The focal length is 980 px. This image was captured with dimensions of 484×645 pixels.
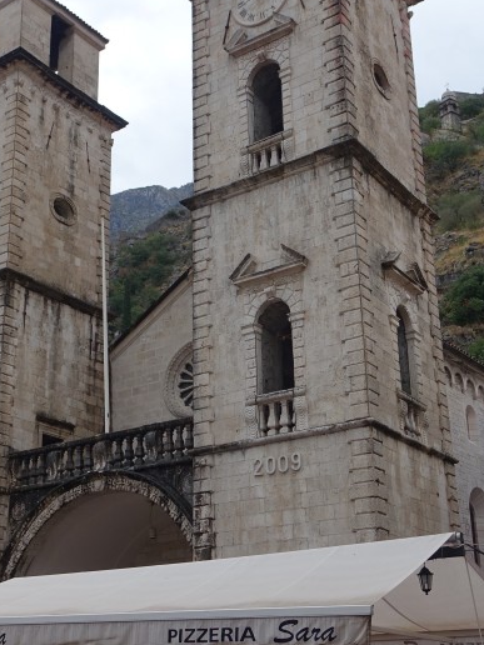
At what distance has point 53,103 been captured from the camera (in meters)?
26.3

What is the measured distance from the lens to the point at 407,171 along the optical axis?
2175cm

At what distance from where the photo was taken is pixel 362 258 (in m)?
18.0

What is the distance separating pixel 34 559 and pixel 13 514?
1129 mm

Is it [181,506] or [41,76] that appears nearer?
[181,506]

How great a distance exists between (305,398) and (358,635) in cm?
1036

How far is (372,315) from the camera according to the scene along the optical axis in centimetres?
1787

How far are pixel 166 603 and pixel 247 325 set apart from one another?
10.8m

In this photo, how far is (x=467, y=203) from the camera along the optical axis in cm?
7846

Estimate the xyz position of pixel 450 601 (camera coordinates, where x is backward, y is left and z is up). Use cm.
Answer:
(-988, -209, -280)

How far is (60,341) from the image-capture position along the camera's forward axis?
24393 mm

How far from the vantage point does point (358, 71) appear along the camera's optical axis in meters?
20.1

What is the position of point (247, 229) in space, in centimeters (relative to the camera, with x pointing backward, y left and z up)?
(-1965, -9, 186)

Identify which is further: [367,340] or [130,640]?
[367,340]

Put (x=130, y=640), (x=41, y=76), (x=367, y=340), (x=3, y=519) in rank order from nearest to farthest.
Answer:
1. (x=130, y=640)
2. (x=367, y=340)
3. (x=3, y=519)
4. (x=41, y=76)

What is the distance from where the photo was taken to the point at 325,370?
57.6 feet

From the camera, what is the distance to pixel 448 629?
31.9ft

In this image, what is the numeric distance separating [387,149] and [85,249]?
916 cm

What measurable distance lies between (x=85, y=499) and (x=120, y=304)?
1680 inches

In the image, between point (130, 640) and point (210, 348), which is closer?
point (130, 640)

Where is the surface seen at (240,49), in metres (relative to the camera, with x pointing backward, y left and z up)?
(-21.24, 0.04, 5.87)

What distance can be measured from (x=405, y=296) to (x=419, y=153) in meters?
4.65

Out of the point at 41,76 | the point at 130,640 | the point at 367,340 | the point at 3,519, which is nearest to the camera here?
the point at 130,640
